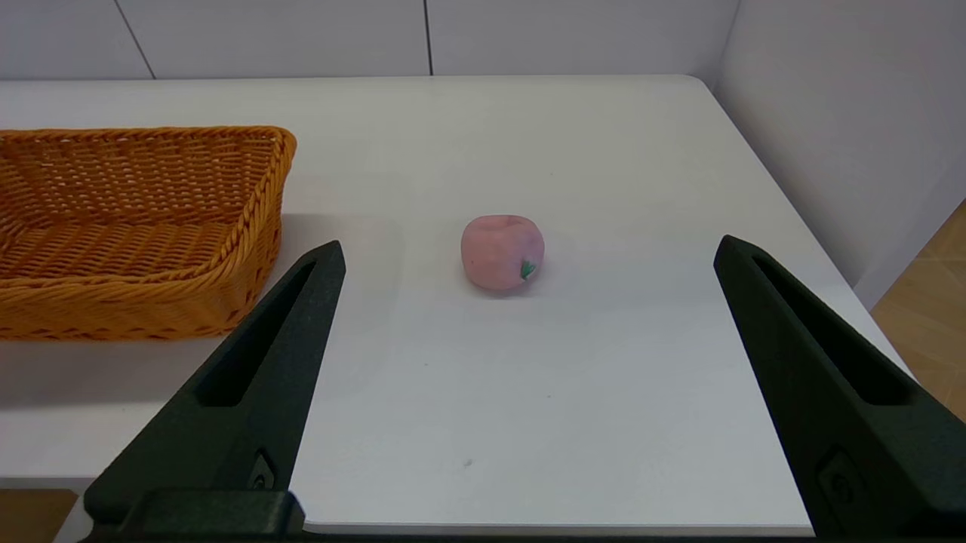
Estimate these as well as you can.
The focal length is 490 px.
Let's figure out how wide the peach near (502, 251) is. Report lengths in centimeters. 6.3 centimeters
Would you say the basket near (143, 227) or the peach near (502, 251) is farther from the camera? the basket
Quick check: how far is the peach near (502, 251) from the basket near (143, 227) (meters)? 0.349 meters
